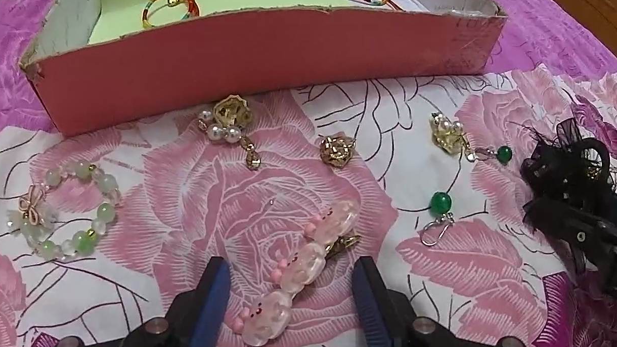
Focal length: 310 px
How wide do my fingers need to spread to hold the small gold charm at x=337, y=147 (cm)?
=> roughly 1.5 centimetres
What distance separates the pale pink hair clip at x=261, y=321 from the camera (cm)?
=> roughly 9.2 centimetres
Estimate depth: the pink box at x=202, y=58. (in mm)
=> roughly 108 millimetres
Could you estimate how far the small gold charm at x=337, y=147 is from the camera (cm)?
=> roughly 13.2 centimetres
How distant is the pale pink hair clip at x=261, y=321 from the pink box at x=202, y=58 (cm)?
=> roughly 9.6 centimetres
